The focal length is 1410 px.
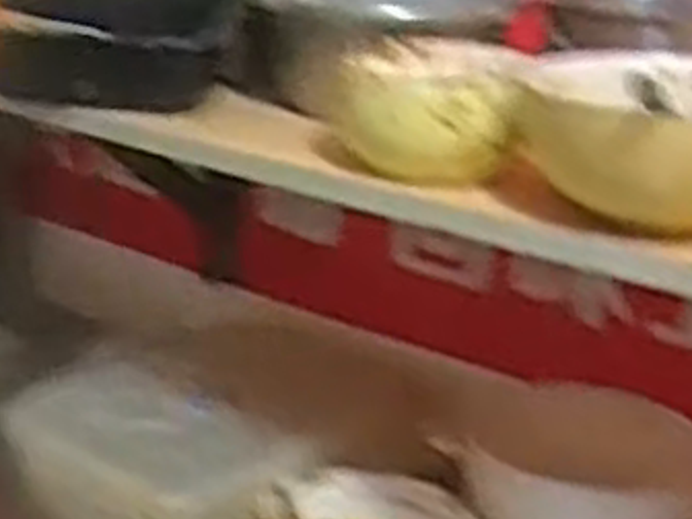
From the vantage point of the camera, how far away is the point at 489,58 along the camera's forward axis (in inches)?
37.01

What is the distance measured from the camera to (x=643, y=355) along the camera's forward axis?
1.209m

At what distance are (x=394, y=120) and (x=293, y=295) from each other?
1.953 ft

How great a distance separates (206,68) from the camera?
3.640ft

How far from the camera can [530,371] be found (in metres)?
1.281

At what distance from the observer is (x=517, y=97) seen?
81.4cm

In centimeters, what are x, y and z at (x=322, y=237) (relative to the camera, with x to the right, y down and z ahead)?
(-2.4, -2.1, 139.5)

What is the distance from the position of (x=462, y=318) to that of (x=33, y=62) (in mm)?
502

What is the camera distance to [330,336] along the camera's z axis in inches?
48.63

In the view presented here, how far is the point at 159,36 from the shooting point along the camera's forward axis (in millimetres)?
1031

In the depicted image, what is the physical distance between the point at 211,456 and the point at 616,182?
1.423 feet

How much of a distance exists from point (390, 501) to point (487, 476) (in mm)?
84

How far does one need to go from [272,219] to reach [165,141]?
18.58 inches

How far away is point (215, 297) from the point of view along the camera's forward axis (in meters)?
1.515

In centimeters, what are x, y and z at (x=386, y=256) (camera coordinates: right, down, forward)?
(3.7, -0.3, 136.2)

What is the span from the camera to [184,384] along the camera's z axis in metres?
1.207

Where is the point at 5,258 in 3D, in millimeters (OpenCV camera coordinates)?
(-390, 0, 1585)
